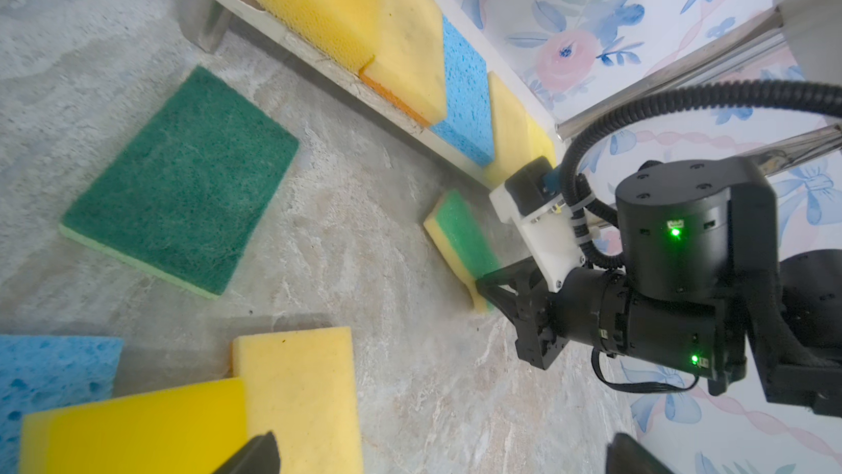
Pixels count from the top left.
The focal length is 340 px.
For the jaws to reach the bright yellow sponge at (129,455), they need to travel 120 mm to the left, 36 mm down and 26 mm forward.
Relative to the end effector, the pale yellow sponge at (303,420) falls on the left.
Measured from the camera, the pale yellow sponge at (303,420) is 202 mm away.
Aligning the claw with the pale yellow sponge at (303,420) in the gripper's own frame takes 79 mm to the left and 83 mm down.
